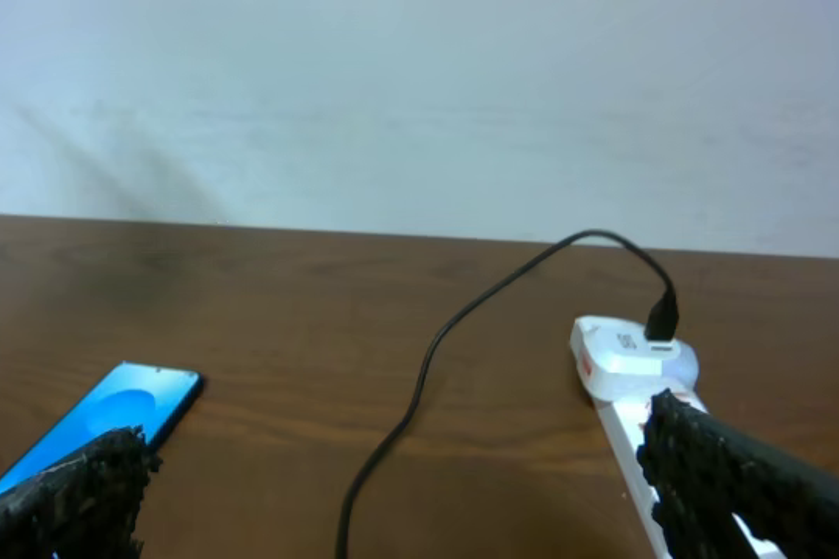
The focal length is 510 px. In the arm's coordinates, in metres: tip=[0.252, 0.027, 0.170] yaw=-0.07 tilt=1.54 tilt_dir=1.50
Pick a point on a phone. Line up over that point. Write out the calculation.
Phone: pixel (145, 395)
Going straight down, the gripper lands: below the picture
Offset right in the picture ≈ -0.160 m
Offset up in the picture ≈ 0.213 m
Picture right, in the arm's axes = (cos(yaw), sin(yaw)) = (cos(-0.07), sin(-0.07)) = (0.998, -0.070)
Picture up, in the arm's axes = (-sin(yaw), cos(yaw)) = (0.070, 0.998)
Move = offset right * picture right + offset up * picture up = -0.160 * (0.998, -0.070) + 0.213 * (0.070, 0.998) = (-0.145, 0.224) m
Goal = tip + move = (0.252, 0.027) + (-0.145, 0.224) = (0.107, 0.251) m
Distance to move = sqrt((-0.145)^2 + 0.224^2) = 0.267 m
Lined up already (within 0.02 m)? 0.267 >= 0.02, so no
